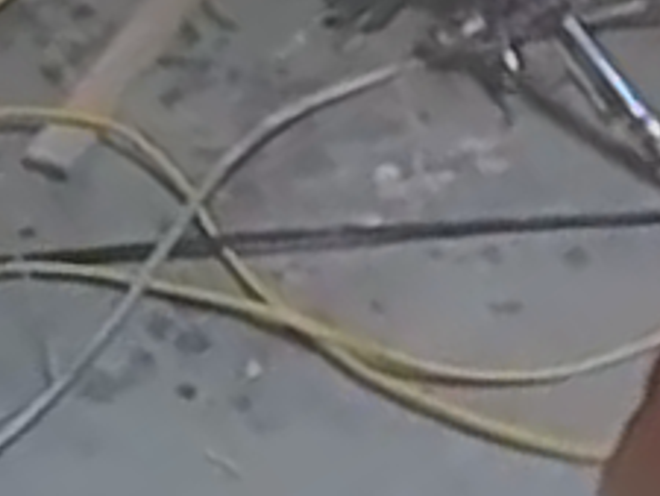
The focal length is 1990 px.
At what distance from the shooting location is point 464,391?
4.140ft

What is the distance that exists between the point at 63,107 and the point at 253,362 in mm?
258

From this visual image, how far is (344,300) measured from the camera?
51.48 inches

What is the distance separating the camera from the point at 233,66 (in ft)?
4.769

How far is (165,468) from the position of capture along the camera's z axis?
1.208 m

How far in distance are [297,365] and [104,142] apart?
0.755 ft

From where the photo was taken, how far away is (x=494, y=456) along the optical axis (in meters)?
1.219

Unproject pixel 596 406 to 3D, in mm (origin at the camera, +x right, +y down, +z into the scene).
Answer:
(166, 99, 1270)

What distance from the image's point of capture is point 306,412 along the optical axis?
124.1 centimetres

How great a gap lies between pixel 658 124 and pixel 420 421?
298mm

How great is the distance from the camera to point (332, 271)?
4.332ft

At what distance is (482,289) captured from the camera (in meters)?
1.324

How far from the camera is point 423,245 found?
4.425 ft

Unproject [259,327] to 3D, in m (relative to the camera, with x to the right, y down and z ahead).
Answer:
(-0.045, 0.051, 1.285)

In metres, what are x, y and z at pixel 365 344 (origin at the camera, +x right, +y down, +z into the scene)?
(0.022, 0.062, 1.286)

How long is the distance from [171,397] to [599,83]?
387mm

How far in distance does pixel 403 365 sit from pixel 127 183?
23.0 centimetres
